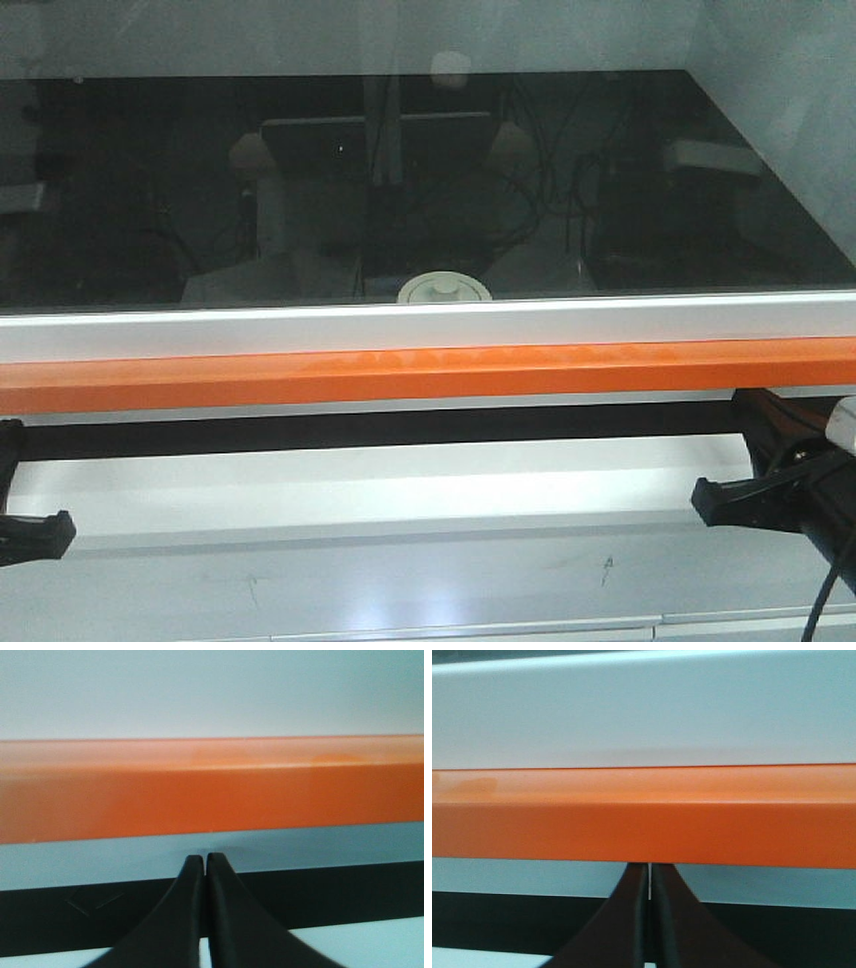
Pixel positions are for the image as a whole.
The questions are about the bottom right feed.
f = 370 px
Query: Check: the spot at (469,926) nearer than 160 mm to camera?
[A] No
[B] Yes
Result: [A]
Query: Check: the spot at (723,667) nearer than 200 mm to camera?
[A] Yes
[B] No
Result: [A]
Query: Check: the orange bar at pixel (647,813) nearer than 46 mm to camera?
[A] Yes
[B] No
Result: [B]
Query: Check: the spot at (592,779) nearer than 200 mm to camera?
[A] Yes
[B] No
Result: [A]
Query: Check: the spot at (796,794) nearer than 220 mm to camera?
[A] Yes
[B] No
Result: [A]
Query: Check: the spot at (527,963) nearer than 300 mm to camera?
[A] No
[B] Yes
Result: [B]
